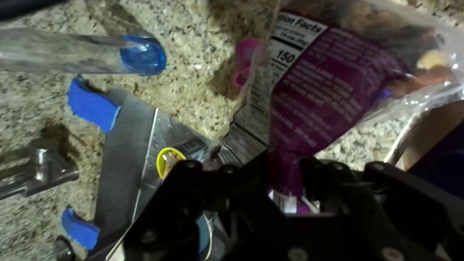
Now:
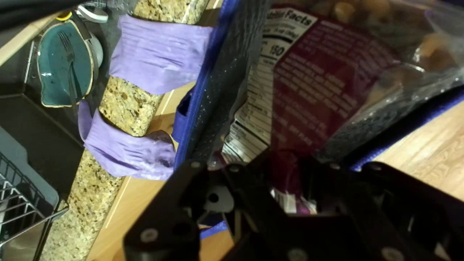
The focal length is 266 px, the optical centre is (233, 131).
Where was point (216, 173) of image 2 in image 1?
on the gripper
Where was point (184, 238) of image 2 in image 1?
on the gripper
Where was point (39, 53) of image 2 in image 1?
hidden
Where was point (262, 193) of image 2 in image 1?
on the gripper
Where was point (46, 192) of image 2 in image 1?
out of view
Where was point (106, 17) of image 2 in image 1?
hidden
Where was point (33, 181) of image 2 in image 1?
out of view
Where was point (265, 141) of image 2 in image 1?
moved
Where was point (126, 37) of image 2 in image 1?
hidden
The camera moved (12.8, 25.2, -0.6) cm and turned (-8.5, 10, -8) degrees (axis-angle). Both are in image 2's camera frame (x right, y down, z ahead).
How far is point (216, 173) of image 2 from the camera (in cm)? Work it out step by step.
Same point in image 1: it moves with the camera, so can't triangulate
Depth: about 12.0 cm
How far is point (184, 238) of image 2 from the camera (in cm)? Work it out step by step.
Same point in image 1: it moves with the camera, so can't triangulate
Depth: about 8.5 cm
